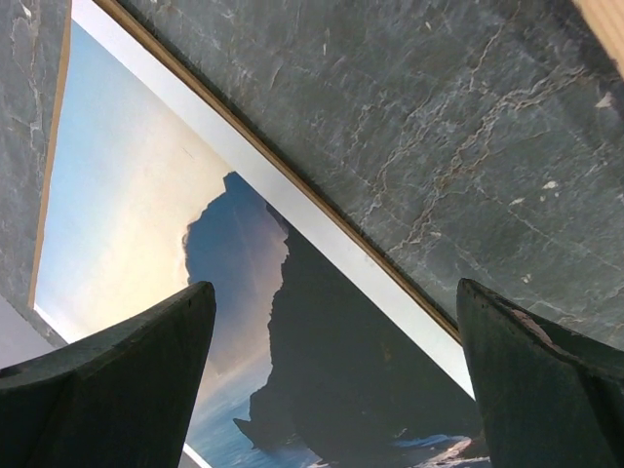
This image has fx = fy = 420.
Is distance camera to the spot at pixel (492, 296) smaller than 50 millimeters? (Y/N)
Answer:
N.
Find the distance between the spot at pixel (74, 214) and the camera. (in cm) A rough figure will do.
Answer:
26 centimeters.
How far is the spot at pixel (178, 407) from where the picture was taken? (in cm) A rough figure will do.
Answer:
12 centimeters.
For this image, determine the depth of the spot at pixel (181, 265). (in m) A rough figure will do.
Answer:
0.23 meters.
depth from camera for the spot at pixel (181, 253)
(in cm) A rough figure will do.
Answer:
22 centimeters.
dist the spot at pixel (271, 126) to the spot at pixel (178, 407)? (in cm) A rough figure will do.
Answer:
10 centimeters.
